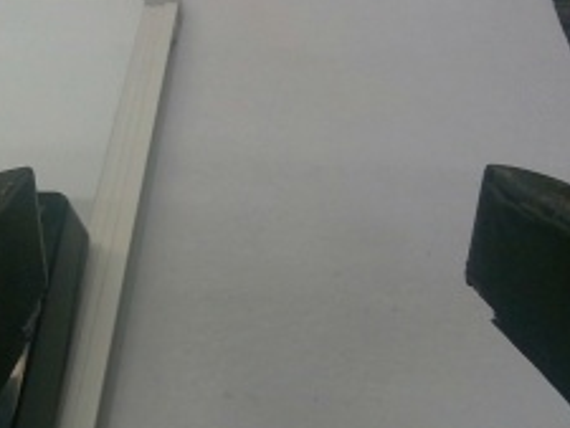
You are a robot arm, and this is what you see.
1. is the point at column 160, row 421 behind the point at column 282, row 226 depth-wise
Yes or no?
No.
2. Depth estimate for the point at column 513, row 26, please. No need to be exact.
Maybe 28 centimetres.
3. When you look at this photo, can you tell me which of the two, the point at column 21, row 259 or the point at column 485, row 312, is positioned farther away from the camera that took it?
It would be the point at column 485, row 312.
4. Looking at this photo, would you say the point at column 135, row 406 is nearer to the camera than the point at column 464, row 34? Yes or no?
Yes.
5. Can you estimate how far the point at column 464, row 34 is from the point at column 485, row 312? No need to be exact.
I'd say 14 centimetres.
